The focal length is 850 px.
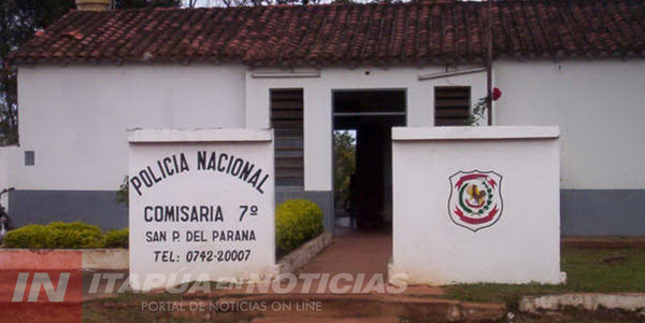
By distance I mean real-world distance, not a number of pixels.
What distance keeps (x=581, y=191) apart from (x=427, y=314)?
27.6 feet

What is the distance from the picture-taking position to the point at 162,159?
1065 cm

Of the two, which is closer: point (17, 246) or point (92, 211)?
point (17, 246)

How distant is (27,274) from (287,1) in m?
21.4

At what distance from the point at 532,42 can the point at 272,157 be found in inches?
325

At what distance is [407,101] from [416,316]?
812cm

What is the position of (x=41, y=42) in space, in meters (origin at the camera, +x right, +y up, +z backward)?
(-5.96, 2.52, -18.12)

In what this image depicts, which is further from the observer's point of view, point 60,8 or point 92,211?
point 60,8

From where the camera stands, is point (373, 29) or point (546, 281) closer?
point (546, 281)

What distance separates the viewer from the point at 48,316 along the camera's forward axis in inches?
388

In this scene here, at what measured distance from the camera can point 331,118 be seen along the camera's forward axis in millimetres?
17000

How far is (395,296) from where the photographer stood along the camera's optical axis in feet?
31.8

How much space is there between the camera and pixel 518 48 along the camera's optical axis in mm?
16547

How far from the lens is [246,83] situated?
17.2 meters

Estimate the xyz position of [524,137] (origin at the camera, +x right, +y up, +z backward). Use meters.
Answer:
(2.42, 0.29, -10.25)

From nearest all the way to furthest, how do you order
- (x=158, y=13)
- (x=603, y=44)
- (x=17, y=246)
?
(x=17, y=246)
(x=603, y=44)
(x=158, y=13)

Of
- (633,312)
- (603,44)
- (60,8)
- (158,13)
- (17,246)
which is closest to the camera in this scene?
(633,312)

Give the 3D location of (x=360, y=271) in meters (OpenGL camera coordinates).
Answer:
(0.54, -1.55, -12.05)

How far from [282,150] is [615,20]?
7.43 m

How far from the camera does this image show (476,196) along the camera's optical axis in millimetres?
10305

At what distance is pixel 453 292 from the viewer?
9.84 m

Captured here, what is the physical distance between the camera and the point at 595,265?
12.5m

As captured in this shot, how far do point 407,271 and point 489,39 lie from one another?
6632 mm
